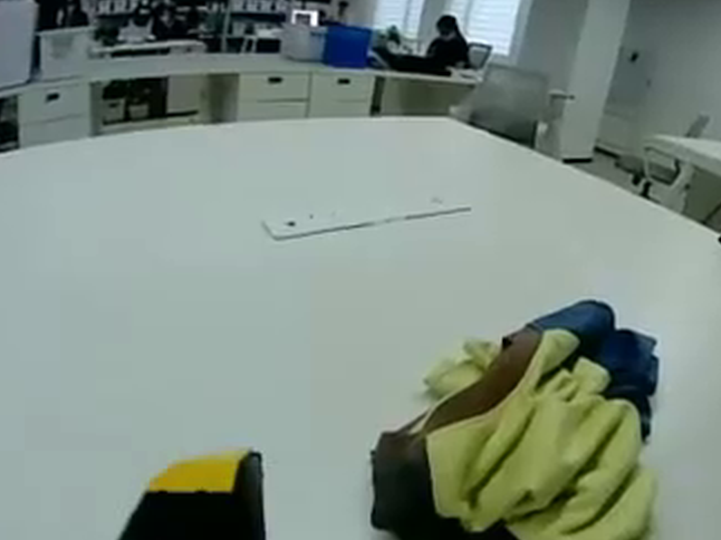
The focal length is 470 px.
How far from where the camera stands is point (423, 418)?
0.928 ft

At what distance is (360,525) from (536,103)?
9.999 ft

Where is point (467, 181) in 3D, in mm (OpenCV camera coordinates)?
(178, -149, 771)

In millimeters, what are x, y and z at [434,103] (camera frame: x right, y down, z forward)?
(442, -1087, 2933)

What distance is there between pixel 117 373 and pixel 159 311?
0.083m

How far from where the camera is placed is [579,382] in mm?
264

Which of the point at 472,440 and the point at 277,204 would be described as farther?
the point at 277,204

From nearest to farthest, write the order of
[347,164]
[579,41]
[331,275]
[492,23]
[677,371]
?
1. [677,371]
2. [331,275]
3. [347,164]
4. [579,41]
5. [492,23]

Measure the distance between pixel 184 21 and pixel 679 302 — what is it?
6494 mm

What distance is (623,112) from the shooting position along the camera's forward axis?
429.2 cm

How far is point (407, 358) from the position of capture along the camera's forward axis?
36.8cm

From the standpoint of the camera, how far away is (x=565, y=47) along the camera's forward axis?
3647 millimetres

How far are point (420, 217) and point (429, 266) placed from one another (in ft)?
0.447

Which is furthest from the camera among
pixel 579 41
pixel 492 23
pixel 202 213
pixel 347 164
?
pixel 492 23

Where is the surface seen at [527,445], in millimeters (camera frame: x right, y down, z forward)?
(80, 89, 215)

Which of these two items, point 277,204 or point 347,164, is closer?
point 277,204

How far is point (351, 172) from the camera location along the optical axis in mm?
752

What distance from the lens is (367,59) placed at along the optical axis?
256.6 centimetres

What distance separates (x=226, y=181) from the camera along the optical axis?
68.2 centimetres

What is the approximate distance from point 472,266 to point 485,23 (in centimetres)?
576.5

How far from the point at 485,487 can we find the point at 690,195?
258.0 centimetres

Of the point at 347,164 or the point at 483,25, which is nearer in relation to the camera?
the point at 347,164

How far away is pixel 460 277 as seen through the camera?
0.482 meters
